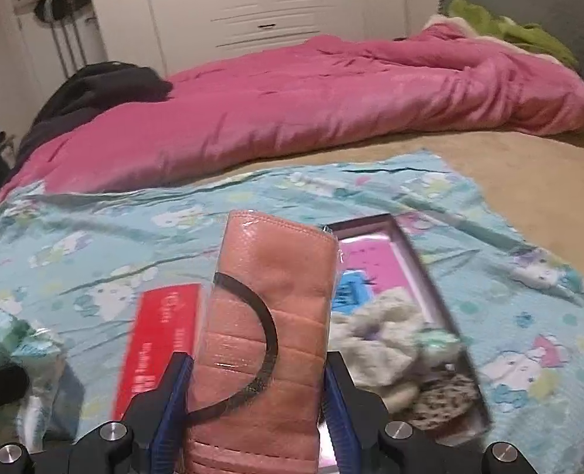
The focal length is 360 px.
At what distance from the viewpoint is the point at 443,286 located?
0.410m

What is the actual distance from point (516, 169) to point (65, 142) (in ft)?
3.661

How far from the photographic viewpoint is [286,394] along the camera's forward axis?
9.0 cm

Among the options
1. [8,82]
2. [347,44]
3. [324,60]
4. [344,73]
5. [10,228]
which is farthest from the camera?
[8,82]

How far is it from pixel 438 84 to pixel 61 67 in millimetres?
3265

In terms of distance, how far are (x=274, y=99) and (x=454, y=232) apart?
0.477m

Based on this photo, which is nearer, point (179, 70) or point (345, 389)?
point (345, 389)

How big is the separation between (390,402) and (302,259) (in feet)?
0.622

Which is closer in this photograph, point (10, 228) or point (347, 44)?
point (10, 228)

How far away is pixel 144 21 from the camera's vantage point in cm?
212.9

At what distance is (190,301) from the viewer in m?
0.332

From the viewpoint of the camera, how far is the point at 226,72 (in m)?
1.387

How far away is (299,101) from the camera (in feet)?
2.423

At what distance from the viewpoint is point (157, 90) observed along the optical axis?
3.531ft

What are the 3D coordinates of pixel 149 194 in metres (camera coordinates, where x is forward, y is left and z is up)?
(0.643, 0.266, 0.083)

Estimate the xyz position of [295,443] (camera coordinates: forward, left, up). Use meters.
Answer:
(0.085, -0.002, -0.055)

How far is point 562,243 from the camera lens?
453mm

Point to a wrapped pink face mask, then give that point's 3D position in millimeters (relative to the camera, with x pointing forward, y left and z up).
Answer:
(267, 336), at (96, 6, -27)
